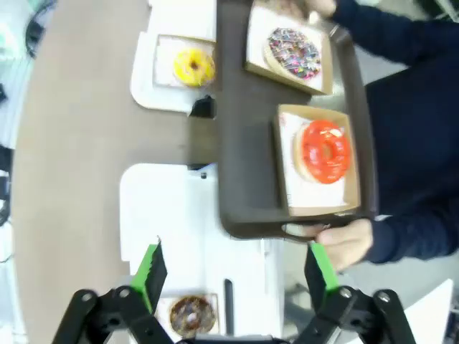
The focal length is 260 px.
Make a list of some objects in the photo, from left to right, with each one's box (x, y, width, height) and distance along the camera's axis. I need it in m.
- white plastic tray: [120, 164, 163, 174]; 0.496 m
- white plastic tray: [130, 0, 86, 114]; 0.559 m
- cardboard box: [153, 34, 61, 55]; 0.520 m
- cardboard box: [155, 293, 66, 50]; 0.449 m
- chocolate sprinkle donut: [170, 296, 46, 42]; 0.450 m
- yellow frosted donut: [174, 48, 41, 39]; 0.520 m
- cardboard box: [245, 1, 88, 94]; 0.349 m
- chocolate sprinkle donut: [268, 28, 53, 52]; 0.352 m

